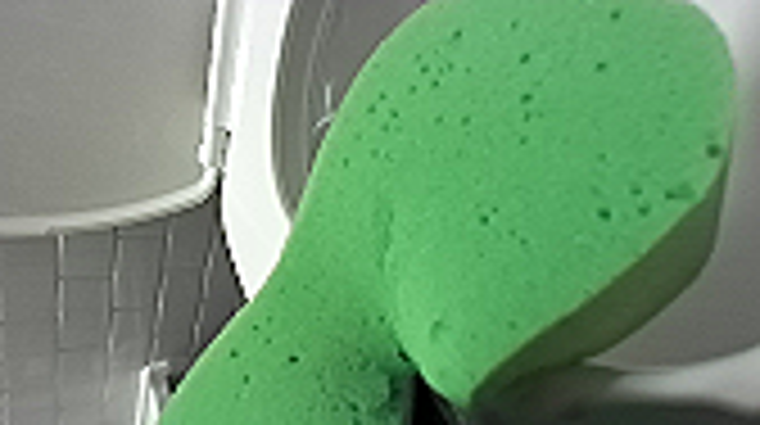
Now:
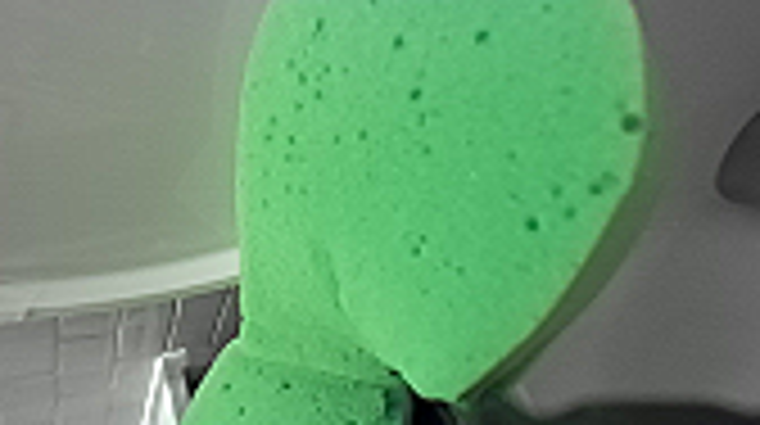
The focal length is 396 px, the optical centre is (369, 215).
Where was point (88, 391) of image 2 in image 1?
[82, 404]
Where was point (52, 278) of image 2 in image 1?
[62, 212]
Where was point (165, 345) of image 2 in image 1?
[147, 361]
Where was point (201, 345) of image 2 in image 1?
[180, 356]
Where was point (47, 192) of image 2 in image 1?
[61, 159]
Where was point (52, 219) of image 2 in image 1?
[63, 175]
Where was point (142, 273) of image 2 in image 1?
[116, 209]
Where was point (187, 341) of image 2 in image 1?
[168, 353]
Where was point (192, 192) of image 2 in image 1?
[144, 157]
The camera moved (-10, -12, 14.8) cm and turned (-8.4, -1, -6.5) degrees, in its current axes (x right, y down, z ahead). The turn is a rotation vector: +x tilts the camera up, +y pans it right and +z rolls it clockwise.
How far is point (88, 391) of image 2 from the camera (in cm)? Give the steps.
Match in image 1: (82, 404)
Lens distortion: small
With the camera's turn undone = (82, 404) rotated by (8.4, 1, 6.5) degrees = (91, 305)
Parallax in y = 305 − 391 = -86 px
Pixels from centre = 305 − 215 = 90 px
Depth = (focal length × move down − pixels from centre × move ahead) / parallax = (396 × (-12) − 90 × 14.8) / (-86) = (-4752 − 1332) / (-86) = -6084 / (-86) = 70.7 cm
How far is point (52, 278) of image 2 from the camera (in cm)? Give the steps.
Match in image 1: (62, 212)
Lens distortion: small
With the camera's turn undone = (62, 212) rotated by (8.4, 1, 6.5) degrees = (73, 119)
Parallax in y = 119 − 278 = -159 px
Pixels from centre = 119 − 215 = -96 px
Depth = (focal length × move down − pixels from centre × move ahead) / parallax = (396 × (-12) − (-96) × 14.8) / (-159) = (-4752 − (-1420.8)) / (-159) = -3331.2 / (-159) = 21.0 cm
